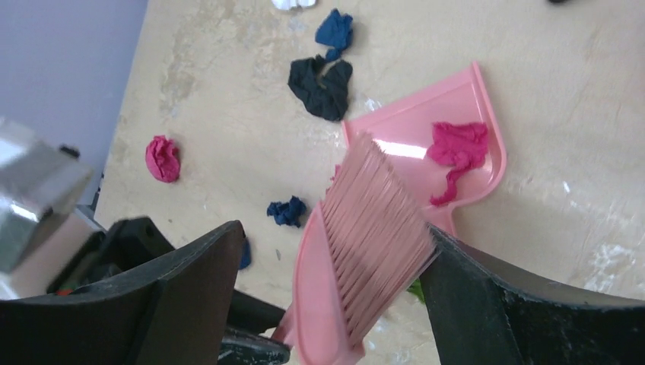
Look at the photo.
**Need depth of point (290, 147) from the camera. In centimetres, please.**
around 40.9 cm

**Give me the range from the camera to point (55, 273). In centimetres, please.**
around 15.4 cm

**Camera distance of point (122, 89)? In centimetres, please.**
around 65.0 cm

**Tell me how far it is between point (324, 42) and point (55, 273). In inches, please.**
around 12.8 in

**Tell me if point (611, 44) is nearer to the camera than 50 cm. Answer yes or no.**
yes

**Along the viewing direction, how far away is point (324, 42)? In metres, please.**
around 0.373 m

